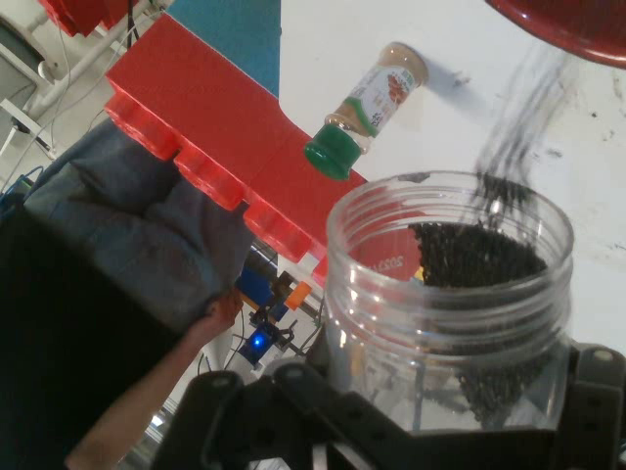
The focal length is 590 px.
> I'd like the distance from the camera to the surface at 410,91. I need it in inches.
16.4 in
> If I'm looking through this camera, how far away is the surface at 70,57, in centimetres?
296.1 cm
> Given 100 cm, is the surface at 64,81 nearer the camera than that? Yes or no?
no
